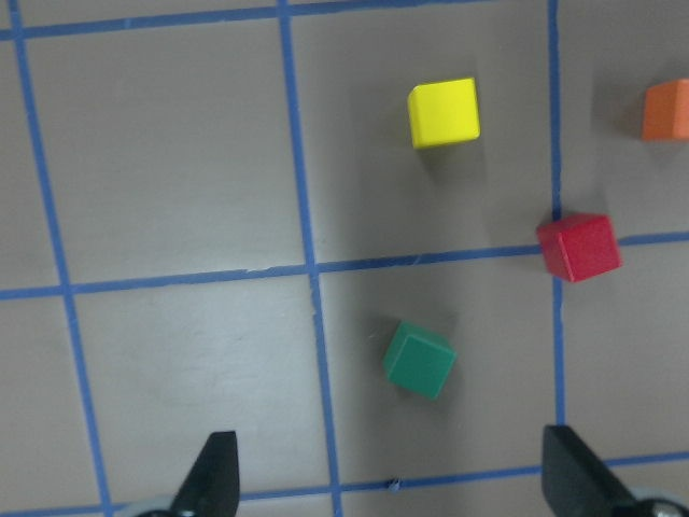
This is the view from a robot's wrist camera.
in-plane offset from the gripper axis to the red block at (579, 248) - right 190 mm, up 36 mm
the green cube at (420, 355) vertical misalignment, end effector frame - down 61 mm
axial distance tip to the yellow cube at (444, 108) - 276 mm
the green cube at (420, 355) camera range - 450 mm
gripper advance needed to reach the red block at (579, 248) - 287 mm
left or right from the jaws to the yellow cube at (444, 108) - right
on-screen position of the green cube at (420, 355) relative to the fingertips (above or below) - above
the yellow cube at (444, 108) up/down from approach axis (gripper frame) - up 154 mm
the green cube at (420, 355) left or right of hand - right
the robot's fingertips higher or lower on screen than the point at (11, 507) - higher
